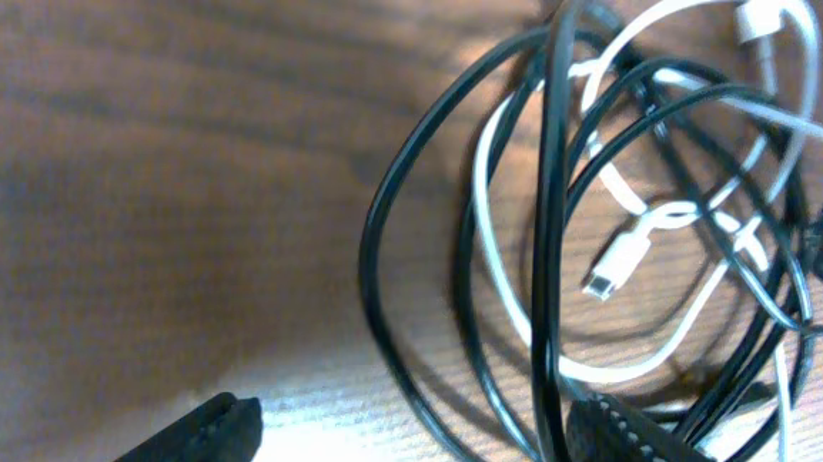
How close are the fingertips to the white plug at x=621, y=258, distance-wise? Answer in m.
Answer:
It measures 0.096 m.
